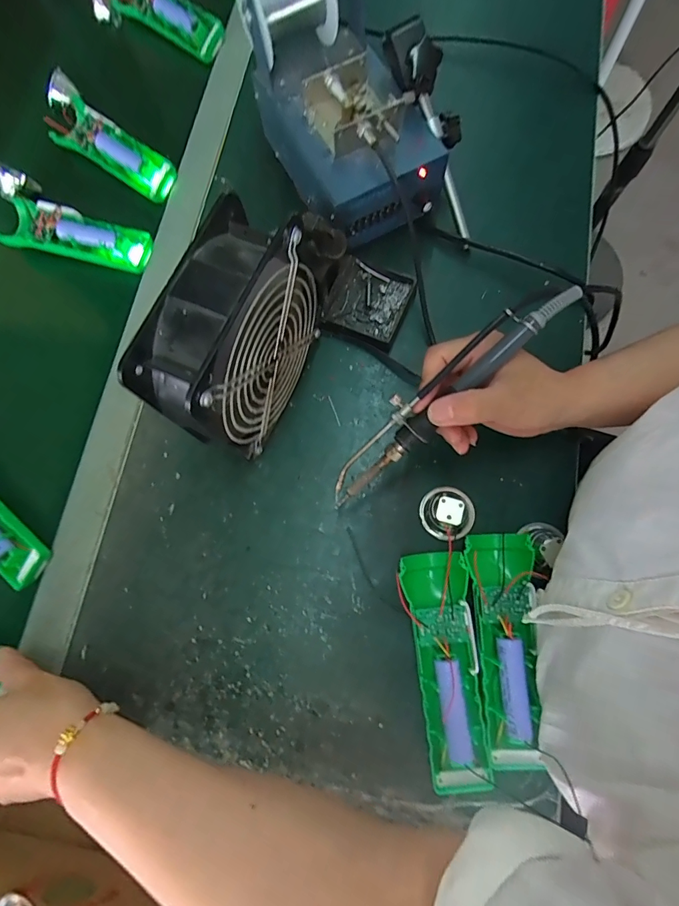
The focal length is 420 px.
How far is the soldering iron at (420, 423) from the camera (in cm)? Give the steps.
Edge pixels: (337, 505), (575, 285)
Actual size parallel to the image plane ≈ 22.2 cm
Size in the image = √((575 − 337)² + (505 − 285)²) = 324 px
Depth = focal length × actual size / size in the image = 420 × 22.2 / 324 = 28.8 cm
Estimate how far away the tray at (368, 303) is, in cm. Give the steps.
Edge pixels: (329, 290), (403, 319)
Actual size parallel to the image plane ≈ 7.9 cm
Size in the image = √((403 − 329)² + (319 − 290)²) = 79 px
Depth = focal length × actual size / size in the image = 420 × 7.9 / 79 = 42.0 cm
